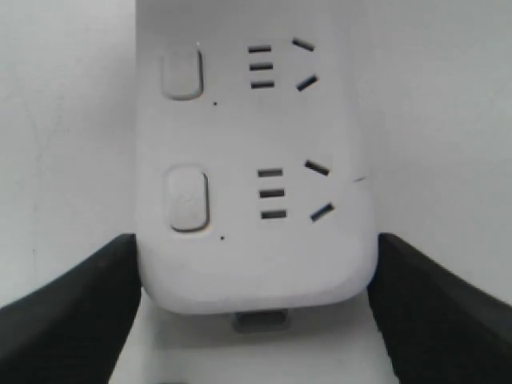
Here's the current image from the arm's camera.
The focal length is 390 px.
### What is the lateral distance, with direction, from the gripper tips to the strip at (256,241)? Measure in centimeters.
0.1cm left

